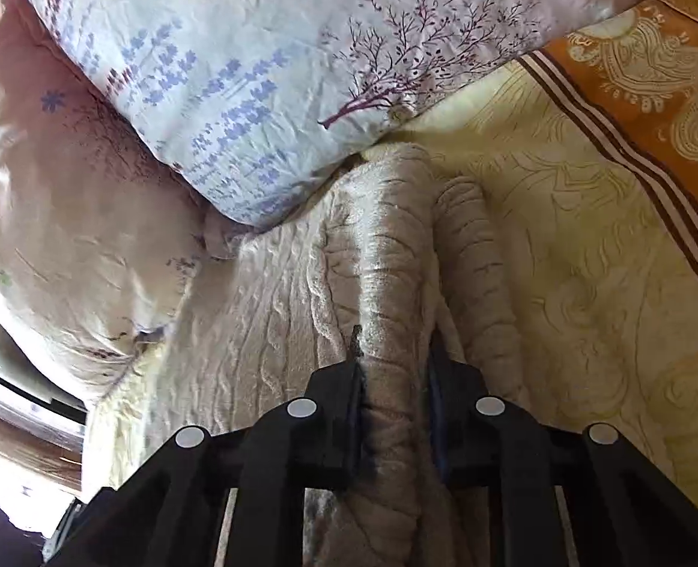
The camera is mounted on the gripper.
<question>Which is nearer to us in this shot, pixel [426, 103] or pixel [352, 279]? Format: JSON</question>
<answer>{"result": "pixel [352, 279]"}</answer>
<question>Camera-to-pixel [695, 233] range (metres)? Format: JSON</question>
<answer>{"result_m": 0.086}</answer>
<question>Please tell me the depth of pixel [659, 104] as seen from the camera. [metres] Format: JSON</question>
<answer>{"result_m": 0.105}</answer>
<question>camera distance: pixel [653, 286] less than pixel [312, 462]? Format: JSON</question>
<answer>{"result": false}</answer>
<question>How far does pixel [656, 340] lie from the point of view of this shot (metres)? Format: JSON</question>
<answer>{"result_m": 0.087}</answer>
